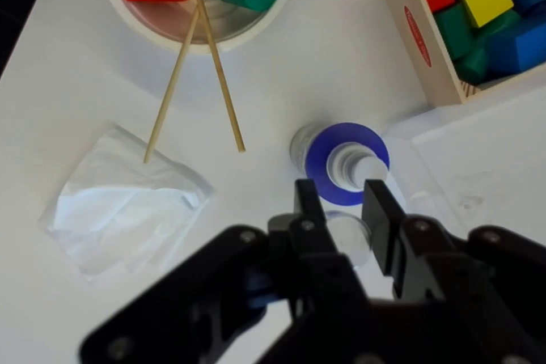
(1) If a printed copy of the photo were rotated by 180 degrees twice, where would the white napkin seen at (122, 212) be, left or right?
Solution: Left
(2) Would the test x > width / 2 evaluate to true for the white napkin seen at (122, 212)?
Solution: No
